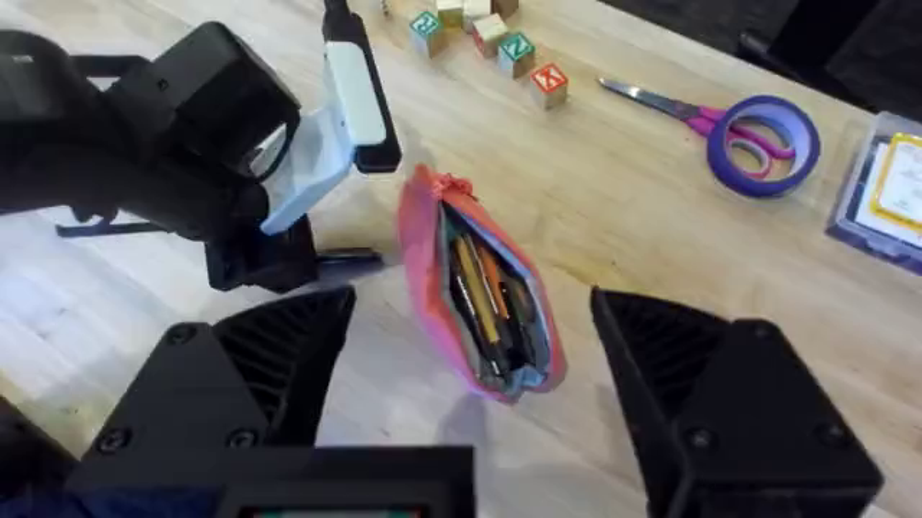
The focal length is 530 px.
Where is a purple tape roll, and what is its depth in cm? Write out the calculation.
Position in the image: (767, 108)
Edges: (732, 188), (795, 106)
Size in pixels = √((795 - 732)² + (188 - 106)²) = 103 px
True size ≈ 9.8 cm
Distance from the camera = focal length × true size / size in pixels = 530 × 9.8 / 103 = 50.4 cm
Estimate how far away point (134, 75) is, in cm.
29.9
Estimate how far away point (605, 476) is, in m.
0.45
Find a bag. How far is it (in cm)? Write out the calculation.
Position in the image: (479, 295)
Edges: (422, 325), (519, 250)
Size in pixels = √((519 - 422)² + (325 - 250)²) = 123 px
True size ≈ 10.1 cm
Distance from the camera = focal length × true size / size in pixels = 530 × 10.1 / 123 = 43.5 cm
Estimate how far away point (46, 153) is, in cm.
24.2
